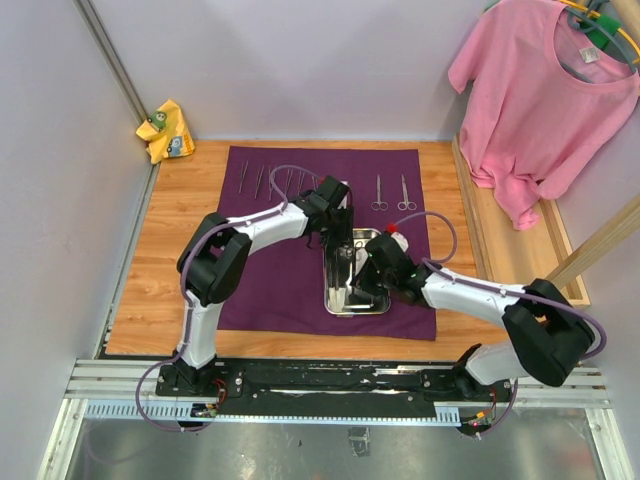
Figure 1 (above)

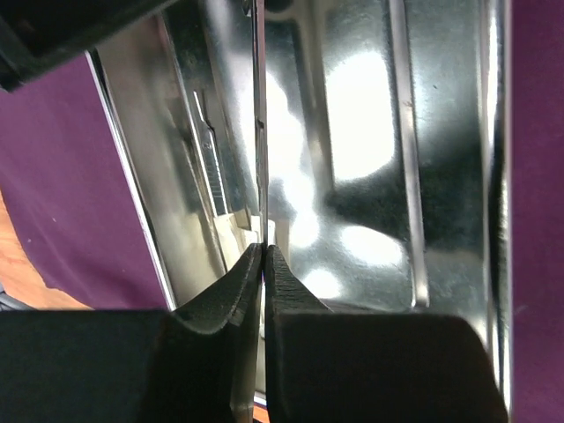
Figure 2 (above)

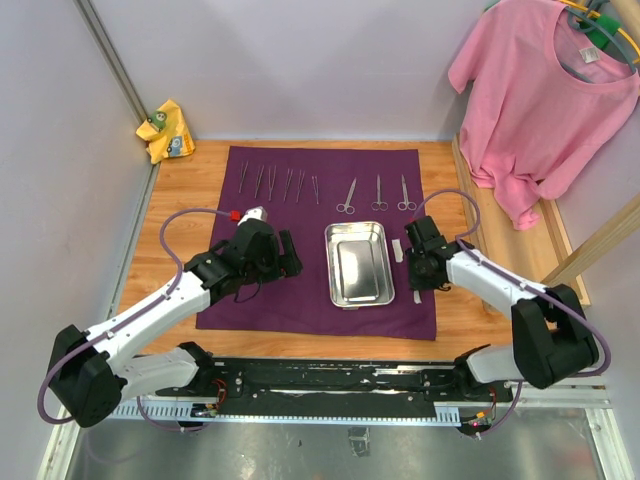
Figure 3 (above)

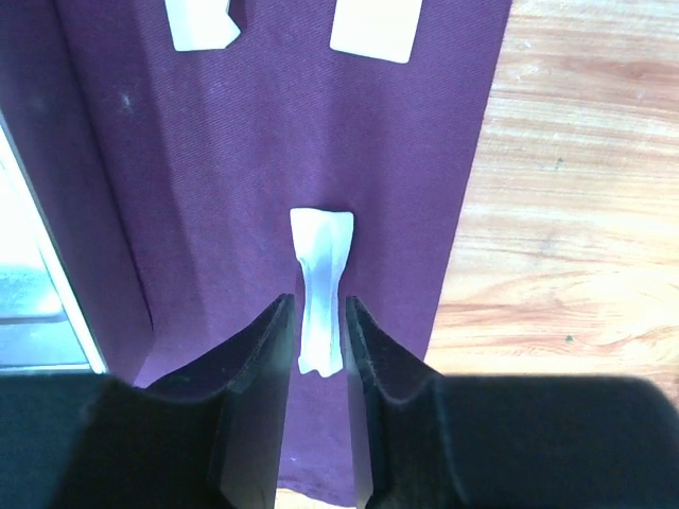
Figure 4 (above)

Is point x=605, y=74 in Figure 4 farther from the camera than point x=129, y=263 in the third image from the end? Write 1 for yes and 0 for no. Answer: 0
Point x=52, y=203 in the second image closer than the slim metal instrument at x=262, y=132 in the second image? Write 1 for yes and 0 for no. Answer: 0
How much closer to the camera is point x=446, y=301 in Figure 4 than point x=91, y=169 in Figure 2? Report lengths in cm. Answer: 10.1 cm
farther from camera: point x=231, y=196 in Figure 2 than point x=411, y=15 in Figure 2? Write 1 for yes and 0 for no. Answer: 1
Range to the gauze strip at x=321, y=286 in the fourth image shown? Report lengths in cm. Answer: 15.5 cm
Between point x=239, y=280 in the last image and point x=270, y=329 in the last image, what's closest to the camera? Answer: point x=270, y=329 in the last image
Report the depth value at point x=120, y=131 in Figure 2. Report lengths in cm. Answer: 16.3 cm
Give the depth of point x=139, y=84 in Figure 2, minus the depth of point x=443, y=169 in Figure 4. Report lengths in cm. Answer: 3.0 cm
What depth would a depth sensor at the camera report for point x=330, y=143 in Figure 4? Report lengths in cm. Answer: 13.4 cm
